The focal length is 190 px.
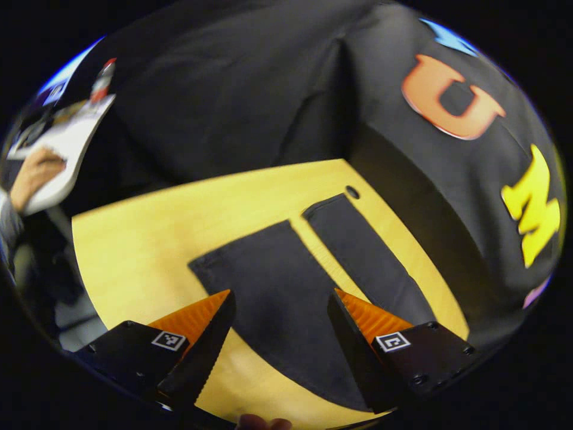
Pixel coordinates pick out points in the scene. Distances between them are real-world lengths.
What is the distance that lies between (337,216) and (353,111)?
1.524 feet

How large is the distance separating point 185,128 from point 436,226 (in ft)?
2.781

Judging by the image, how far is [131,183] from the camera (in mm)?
481

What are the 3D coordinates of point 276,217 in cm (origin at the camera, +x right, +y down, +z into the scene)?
(-1.7, 0.4, 31.5)

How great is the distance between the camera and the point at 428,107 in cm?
35.5

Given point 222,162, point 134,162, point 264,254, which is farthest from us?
point 222,162

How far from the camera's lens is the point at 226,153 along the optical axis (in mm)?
623

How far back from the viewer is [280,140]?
662 mm

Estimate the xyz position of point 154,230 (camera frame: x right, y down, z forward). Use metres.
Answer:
(-0.181, 0.023, 0.216)

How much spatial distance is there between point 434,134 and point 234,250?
1.998 feet

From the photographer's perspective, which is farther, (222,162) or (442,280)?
(222,162)

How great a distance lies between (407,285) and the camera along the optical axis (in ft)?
1.113

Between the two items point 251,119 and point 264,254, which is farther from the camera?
point 251,119

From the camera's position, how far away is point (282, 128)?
2.039 feet

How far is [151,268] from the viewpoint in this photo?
18.6cm

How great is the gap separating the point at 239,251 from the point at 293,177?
0.225m

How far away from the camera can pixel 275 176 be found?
1.244 ft
